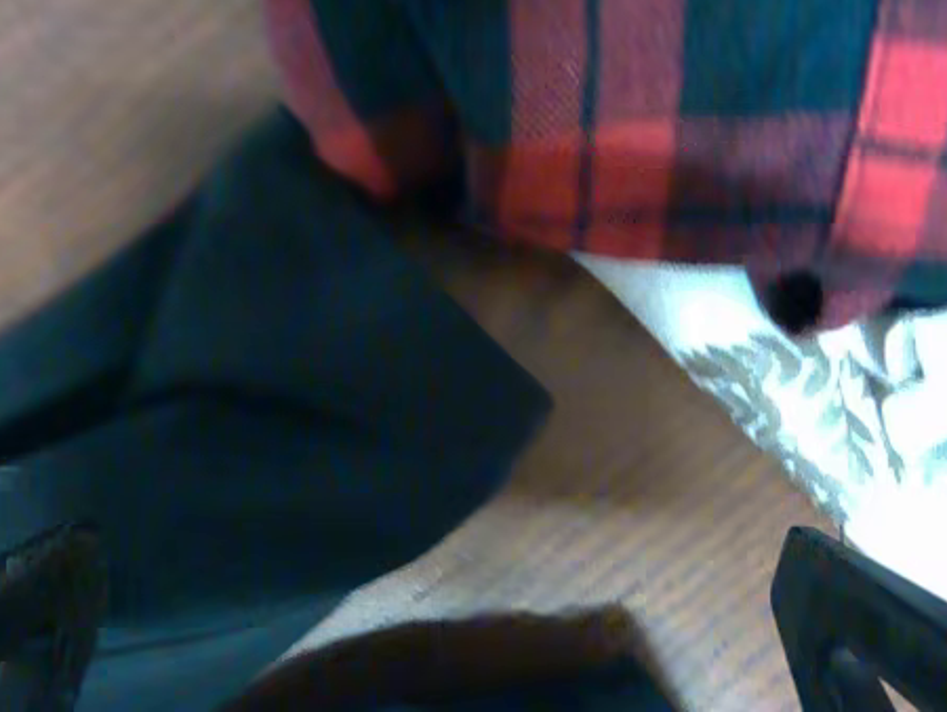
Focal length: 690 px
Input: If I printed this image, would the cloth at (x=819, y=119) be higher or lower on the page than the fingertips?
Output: Higher.
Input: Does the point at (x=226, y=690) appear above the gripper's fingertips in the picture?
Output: No.
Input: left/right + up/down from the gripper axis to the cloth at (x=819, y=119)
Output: 5.3 cm right, 5.9 cm up.
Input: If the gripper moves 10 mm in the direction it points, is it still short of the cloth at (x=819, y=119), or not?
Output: Yes.
